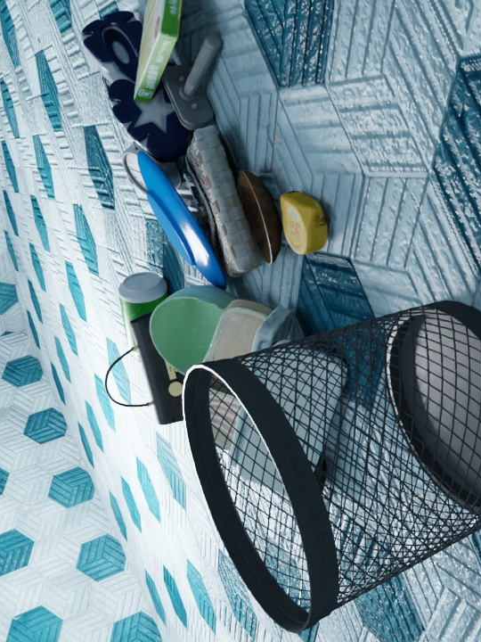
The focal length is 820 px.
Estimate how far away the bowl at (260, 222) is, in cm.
94.9
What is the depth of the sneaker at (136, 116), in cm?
116.4
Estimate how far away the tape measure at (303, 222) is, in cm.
86.4
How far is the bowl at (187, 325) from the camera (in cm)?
114.2
